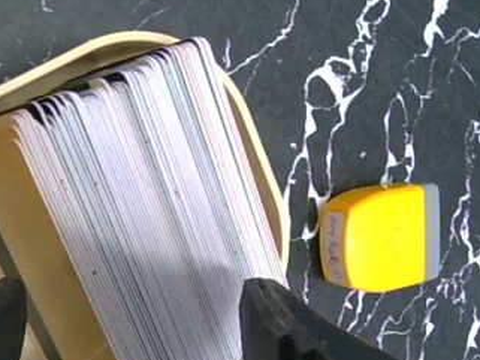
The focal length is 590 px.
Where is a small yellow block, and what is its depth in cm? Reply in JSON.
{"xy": [380, 233], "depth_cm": 23.8}
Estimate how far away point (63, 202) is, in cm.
13.4
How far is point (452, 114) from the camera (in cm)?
28.2
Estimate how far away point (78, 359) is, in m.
0.164
